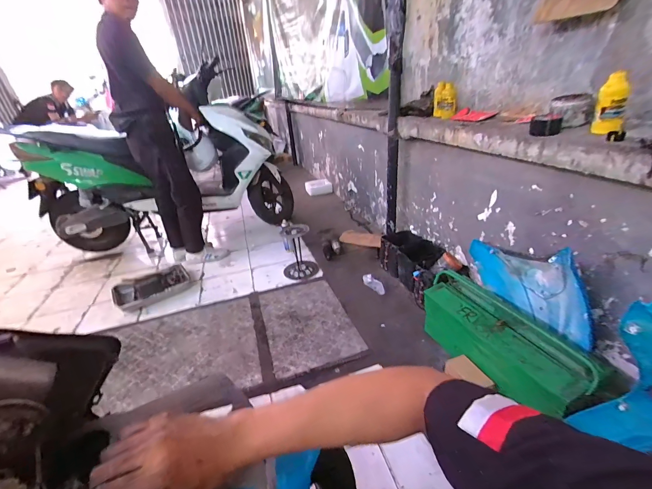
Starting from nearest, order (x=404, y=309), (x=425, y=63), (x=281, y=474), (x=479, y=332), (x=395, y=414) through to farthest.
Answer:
(x=395, y=414) < (x=281, y=474) < (x=479, y=332) < (x=404, y=309) < (x=425, y=63)

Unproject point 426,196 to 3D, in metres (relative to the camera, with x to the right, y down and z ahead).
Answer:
(0.522, -0.247, 1.562)

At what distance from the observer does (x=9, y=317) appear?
5.250 feet

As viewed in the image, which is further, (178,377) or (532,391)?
(178,377)

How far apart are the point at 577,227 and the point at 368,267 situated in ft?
3.298

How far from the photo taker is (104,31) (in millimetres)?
1453

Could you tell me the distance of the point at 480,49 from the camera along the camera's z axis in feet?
4.255

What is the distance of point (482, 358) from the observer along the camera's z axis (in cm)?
101.7

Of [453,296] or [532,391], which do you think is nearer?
[532,391]

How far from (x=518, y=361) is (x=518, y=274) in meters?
0.319

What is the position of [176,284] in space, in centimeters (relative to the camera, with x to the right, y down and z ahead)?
(-85.6, 22.7, 172.0)

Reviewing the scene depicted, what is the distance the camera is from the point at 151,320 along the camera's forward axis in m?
1.506

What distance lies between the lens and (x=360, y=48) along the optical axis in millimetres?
1898

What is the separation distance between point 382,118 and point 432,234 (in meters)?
0.728

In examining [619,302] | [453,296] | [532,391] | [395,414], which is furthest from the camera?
[453,296]

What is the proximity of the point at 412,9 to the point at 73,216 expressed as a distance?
2.424 meters

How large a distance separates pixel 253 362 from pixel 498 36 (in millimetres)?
1649

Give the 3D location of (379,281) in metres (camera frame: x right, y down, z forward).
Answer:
(0.287, 0.197, 1.608)

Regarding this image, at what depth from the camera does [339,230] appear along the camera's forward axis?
7.646 feet

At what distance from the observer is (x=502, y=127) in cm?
104.0

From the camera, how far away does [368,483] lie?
85.1cm

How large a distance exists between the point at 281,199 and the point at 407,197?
105.9 cm

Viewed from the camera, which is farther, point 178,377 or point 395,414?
point 178,377
